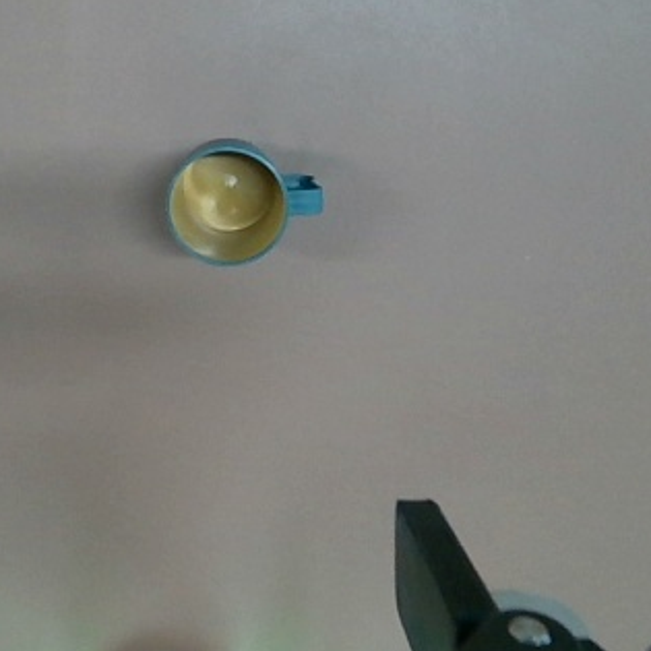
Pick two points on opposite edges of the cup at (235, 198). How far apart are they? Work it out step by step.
Physical size ≈ 9.4 cm
Edges: (177, 241), (275, 169)
Size in pixels = √((275 − 177)² + (241 − 169)²) = 122 px
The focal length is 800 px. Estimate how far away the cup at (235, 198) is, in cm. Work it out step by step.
Depth = focal length × physical size / size in pixels = 800 × 9.4 / 122 = 61.6 cm
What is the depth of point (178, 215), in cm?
61.6
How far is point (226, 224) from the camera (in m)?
0.632
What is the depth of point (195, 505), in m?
0.687
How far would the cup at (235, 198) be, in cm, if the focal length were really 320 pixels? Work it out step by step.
Depth = focal length × physical size / size in pixels = 320 × 9.4 / 122 = 24.7 cm
